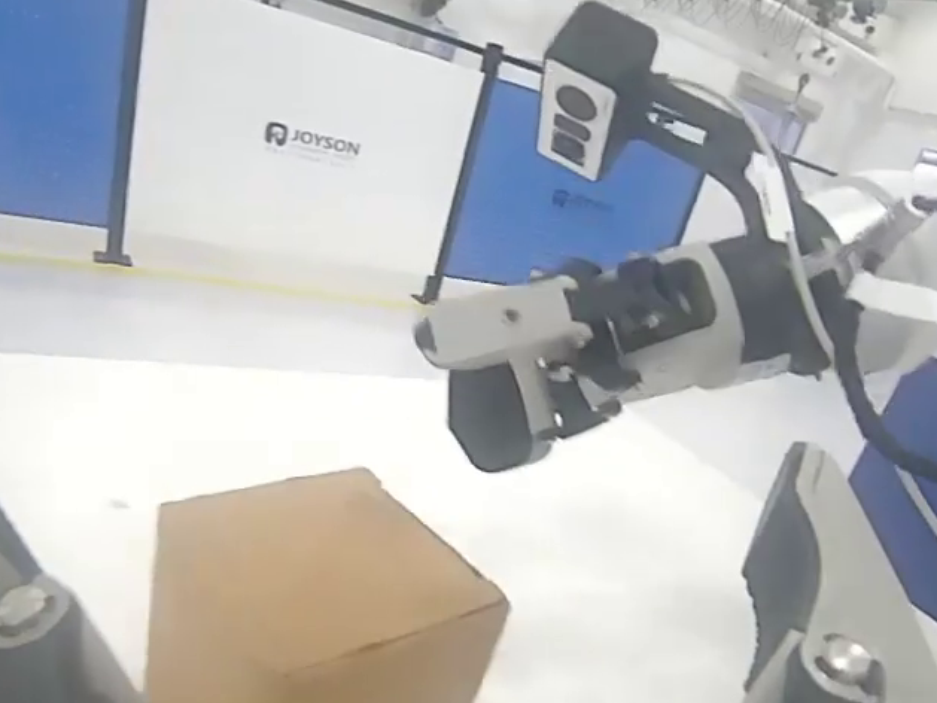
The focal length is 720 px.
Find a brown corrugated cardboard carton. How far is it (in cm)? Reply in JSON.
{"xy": [322, 644], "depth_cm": 18.2}
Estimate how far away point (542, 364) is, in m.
0.31
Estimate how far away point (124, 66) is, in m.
2.66
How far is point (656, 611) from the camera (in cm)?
38.3
